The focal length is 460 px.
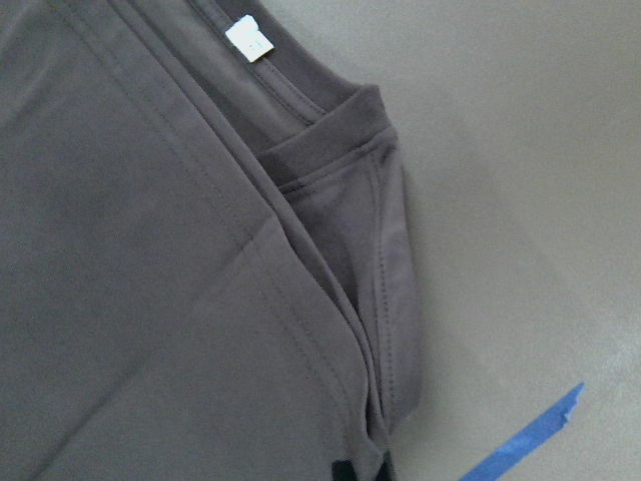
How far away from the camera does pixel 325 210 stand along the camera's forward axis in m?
0.203

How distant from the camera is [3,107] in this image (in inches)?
8.67

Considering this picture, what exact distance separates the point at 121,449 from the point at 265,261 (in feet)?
0.380

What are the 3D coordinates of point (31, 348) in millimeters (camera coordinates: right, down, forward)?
(-141, 53, 224)

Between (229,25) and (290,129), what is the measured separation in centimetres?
5.5

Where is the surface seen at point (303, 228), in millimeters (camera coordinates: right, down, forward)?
(-8, -4, 198)

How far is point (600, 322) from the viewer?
0.197 meters

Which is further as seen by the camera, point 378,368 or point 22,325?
point 22,325

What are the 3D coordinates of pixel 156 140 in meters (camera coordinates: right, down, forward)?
(-0.074, -0.044, 0.209)

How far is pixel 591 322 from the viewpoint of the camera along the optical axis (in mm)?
197

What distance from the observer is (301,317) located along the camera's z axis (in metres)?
0.194

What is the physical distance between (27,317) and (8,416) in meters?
0.049

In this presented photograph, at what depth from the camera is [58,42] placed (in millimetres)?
215

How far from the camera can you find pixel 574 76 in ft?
0.641

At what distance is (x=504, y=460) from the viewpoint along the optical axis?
0.660 feet

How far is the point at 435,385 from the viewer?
0.203m

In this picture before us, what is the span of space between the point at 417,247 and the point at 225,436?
0.391 feet

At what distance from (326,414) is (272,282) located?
59 millimetres
